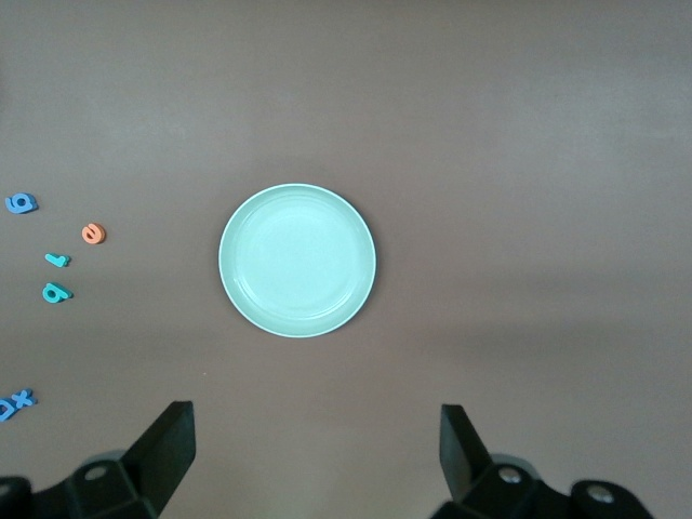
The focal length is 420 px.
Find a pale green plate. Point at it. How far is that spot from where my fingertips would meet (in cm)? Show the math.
Where the fingertips would meet: pixel (321, 413), depth ~ 16.4 cm
Pale green plate: pixel (298, 260), depth ~ 54.9 cm
Ahead = object depth - fingertip depth = 54.9 - 16.4 = 38.5 cm
Right of the fingertips ~ -5.4 cm
Down from the fingertips ~ -6.1 cm
Distance = sqrt(ahead**2 + right**2 + down**2) = sqrt(38.5**2 + (-5.4)**2 + (-6.1)**2) = 39.4 cm
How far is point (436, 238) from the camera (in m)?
0.55
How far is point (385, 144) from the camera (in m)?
0.52
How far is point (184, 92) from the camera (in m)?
0.52
